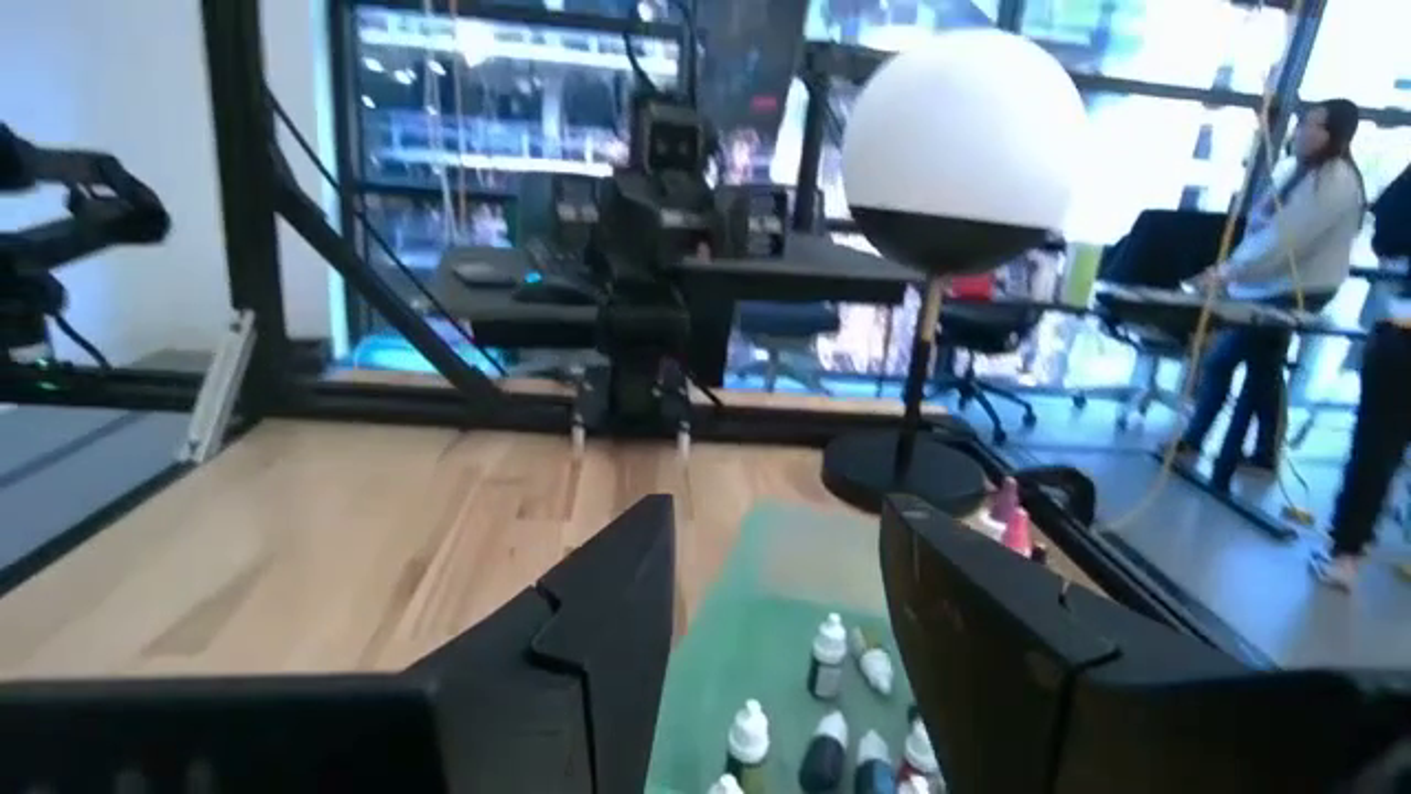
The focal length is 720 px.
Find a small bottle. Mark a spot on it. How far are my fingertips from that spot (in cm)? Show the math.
Where the fingertips would meet: at (782, 518), depth ≈ 10.9 cm
Small bottle: at (830, 640), depth ≈ 39.6 cm
Ahead = object depth - fingertip depth = 39.6 - 10.9 = 28.7 cm
Right of the fingertips ≈ 5.4 cm
Down from the fingertips ≈ 11.7 cm
Distance = √(ahead² + right² + down²) = √(28.7² + 5.4² + 11.7²) = 31.5 cm
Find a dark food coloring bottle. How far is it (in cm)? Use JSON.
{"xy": [752, 724], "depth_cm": 32.7}
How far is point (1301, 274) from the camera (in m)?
2.848
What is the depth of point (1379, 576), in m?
2.557
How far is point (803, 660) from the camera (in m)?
0.433
